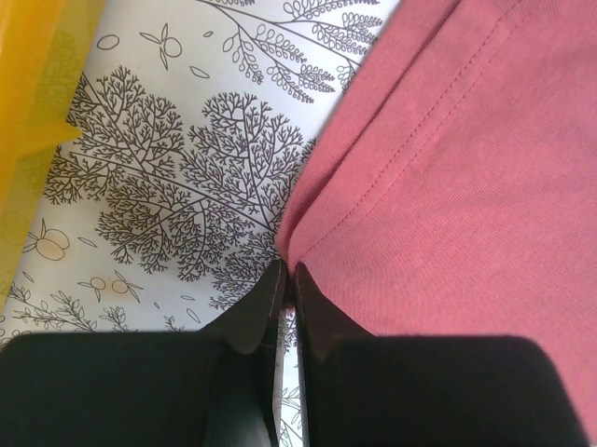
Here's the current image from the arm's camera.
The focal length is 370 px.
[request] Tell me the distance from the viewpoint to the surface at (160, 32). No need to be exact.
[reply] 0.11 m
[request] Judging from the image, how far is the surface at (160, 32) from the surface at (319, 236)? No need to be exact.
[reply] 0.09 m
[request] The surface at (344, 240) is how far from the surface at (218, 296)? No need to be exact.
[reply] 0.06 m
[request] how far away is the surface at (319, 236) from the camera in this shot
No need to be exact.
[reply] 0.15 m
[request] I'm trying to tell which is farther from the camera, the surface at (317, 307) or the surface at (218, 296).
[reply] the surface at (218, 296)
[request] Tell me the distance between the camera and the surface at (473, 210). No need to be exact.
[reply] 0.15 m
[request] How far from the camera would you say the surface at (185, 326) is? No need to be exact.
[reply] 0.16 m
